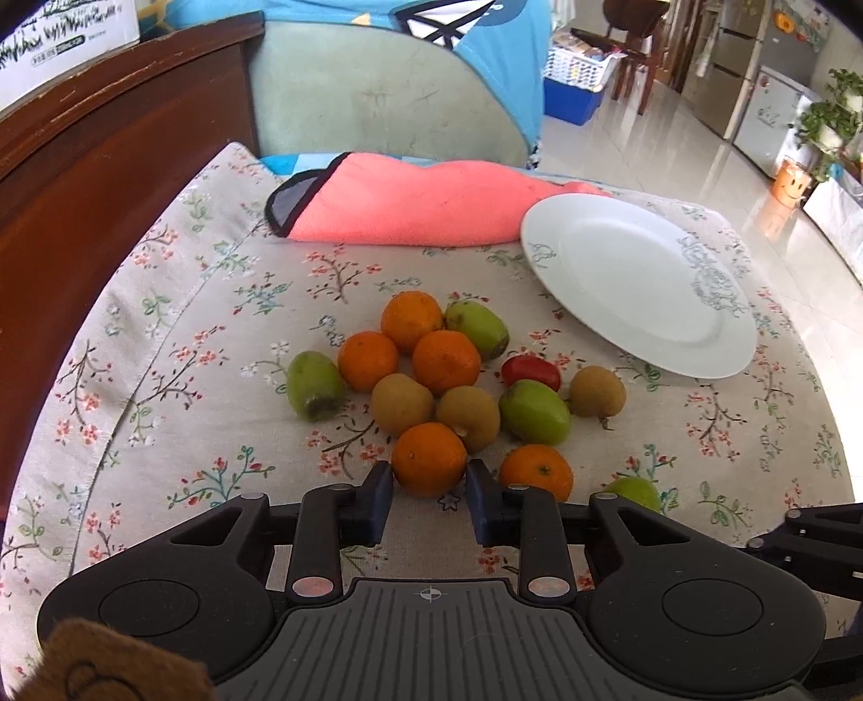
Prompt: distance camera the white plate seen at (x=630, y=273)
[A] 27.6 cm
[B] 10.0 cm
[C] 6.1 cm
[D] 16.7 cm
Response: A

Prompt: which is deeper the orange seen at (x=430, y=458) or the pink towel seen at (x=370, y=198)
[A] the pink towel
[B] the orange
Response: A

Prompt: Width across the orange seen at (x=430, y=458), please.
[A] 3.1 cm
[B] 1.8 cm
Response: A

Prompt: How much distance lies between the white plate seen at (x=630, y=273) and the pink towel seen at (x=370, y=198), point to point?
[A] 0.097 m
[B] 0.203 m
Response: B

